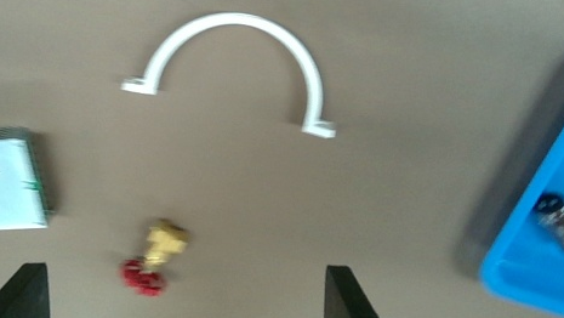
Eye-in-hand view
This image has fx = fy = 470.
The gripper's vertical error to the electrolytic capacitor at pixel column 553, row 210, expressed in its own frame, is 56 mm down.
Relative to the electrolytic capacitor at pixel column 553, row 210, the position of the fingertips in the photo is lower.
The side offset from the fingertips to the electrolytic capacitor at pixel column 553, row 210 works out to 333 mm to the right.
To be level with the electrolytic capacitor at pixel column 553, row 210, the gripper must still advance 279 mm.
